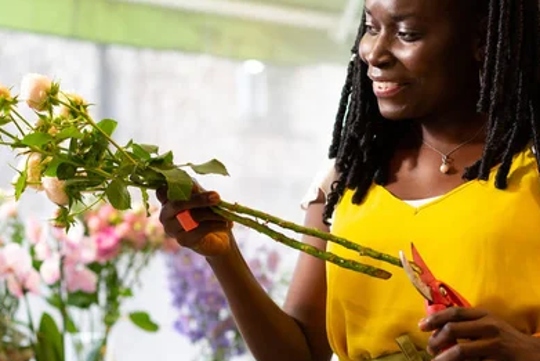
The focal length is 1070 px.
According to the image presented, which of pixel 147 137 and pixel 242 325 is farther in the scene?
pixel 147 137

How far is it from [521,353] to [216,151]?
1841 mm

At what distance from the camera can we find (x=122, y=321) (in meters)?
2.54

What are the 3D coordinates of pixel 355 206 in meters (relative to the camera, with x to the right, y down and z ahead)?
(0.10, 0.03, 1.20)

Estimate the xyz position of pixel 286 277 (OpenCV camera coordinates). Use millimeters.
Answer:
(41, 239, 2655)

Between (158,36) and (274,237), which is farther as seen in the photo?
(158,36)

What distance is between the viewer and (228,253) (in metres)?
1.13

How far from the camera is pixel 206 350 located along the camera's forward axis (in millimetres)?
2489

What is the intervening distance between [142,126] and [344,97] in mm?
1322

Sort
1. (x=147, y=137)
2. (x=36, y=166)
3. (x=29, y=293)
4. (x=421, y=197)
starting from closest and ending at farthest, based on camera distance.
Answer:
(x=36, y=166)
(x=421, y=197)
(x=29, y=293)
(x=147, y=137)

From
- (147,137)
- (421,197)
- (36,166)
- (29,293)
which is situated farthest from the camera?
(147,137)

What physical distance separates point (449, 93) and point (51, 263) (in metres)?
1.17

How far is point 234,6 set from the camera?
2845 millimetres

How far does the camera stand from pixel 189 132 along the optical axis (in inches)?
107

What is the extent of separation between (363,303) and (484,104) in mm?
255

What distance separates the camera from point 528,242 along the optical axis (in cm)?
108

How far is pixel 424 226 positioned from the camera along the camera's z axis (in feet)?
3.65

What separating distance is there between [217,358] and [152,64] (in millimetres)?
762

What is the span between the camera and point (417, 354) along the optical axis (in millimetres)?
1079

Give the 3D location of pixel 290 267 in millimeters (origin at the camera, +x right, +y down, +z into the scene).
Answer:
(52, 220, 2715)

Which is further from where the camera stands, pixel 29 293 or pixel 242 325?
pixel 29 293

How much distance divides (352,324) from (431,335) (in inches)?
6.1

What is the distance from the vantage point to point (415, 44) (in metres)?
1.15
